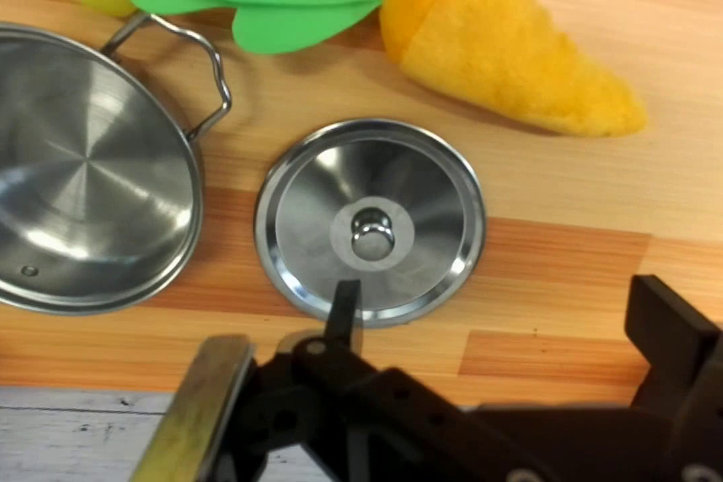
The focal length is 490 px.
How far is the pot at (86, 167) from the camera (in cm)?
17.1
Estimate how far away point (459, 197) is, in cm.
20.8
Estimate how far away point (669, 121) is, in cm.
20.4
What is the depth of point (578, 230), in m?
0.224
